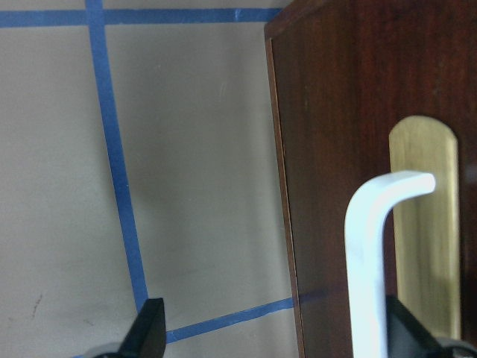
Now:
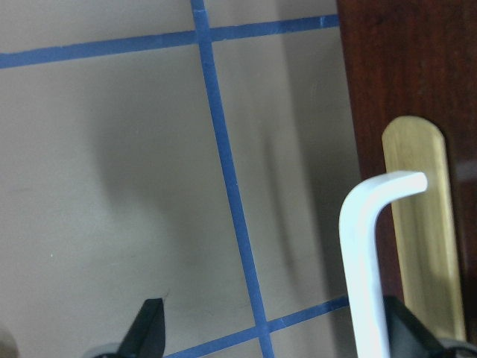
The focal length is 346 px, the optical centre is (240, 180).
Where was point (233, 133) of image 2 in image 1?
[126, 129]
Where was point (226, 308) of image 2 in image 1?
[108, 318]
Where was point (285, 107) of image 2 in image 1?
[189, 104]
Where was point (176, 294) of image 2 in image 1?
[50, 301]
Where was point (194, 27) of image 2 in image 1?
[84, 7]
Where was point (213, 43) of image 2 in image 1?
[106, 27]
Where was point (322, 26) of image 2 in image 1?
[237, 20]
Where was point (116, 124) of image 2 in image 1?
out of view
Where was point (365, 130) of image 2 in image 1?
moved
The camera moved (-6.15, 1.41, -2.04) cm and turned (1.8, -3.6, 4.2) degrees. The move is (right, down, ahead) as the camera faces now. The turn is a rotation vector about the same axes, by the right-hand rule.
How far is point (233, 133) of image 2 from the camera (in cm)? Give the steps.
Match in image 1: (126, 129)
Lens distortion: small
Corrected for the turn = (126, 129) rotated by (-1.8, 3.6, -4.2) degrees = (147, 148)
Parallax in x = 147 - 233 = -86 px
Pixels from centre = 147 - 240 = -93 px
Depth = (focal length · move right - pixels from centre · move ahead) / parallax = (346 · (-6.15) - (-93) · (-2.04)) / (-86) = (-2127.9 - 189.72) / (-86) = -2317.62 / (-86) = 26.9 cm
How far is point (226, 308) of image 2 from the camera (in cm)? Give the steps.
Match in image 1: (108, 318)
Lens distortion: small
Corrected for the turn = (108, 318) rotated by (-1.8, 3.6, -4.2) degrees = (141, 336)
Parallax in x = 141 - 226 = -85 px
Pixels from centre = 141 - 240 = -99 px
Depth = (focal length · move right - pixels from centre · move ahead) / parallax = (346 · (-6.15) - (-99) · (-2.04)) / (-85) = (-2127.9 - 201.96) / (-85) = -2329.86 / (-85) = 27.4 cm
